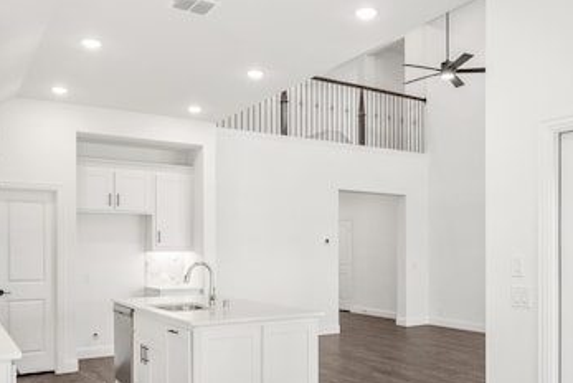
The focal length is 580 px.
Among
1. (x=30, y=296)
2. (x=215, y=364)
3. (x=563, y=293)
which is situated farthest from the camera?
(x=30, y=296)

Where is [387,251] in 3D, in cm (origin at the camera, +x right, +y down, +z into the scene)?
(203, 122, 1154)

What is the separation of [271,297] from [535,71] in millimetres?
6067

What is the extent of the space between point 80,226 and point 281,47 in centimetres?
384

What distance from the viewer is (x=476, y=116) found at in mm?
9553

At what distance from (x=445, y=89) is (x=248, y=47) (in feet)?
19.8

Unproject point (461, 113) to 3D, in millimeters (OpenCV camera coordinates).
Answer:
(2958, -1309, 9836)

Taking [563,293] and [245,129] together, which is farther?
[245,129]

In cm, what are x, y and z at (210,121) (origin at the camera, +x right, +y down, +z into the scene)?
(-99, -90, 779)

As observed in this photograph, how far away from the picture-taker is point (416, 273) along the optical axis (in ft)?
33.2

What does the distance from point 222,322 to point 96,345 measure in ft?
13.0

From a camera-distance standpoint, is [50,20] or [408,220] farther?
[408,220]

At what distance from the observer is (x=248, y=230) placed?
27.9ft

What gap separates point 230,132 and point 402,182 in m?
3.31

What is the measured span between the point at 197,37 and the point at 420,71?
699cm

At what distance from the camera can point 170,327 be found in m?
4.40

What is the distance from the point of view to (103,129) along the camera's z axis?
7.07m

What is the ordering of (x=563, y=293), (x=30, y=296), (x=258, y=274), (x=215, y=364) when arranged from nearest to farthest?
(x=563, y=293) → (x=215, y=364) → (x=30, y=296) → (x=258, y=274)

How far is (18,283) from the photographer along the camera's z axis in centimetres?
662

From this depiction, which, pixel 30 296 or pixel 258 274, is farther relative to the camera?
pixel 258 274

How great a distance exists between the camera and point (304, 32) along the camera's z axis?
465cm

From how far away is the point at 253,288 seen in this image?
28.0 feet

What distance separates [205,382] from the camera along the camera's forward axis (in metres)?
4.04
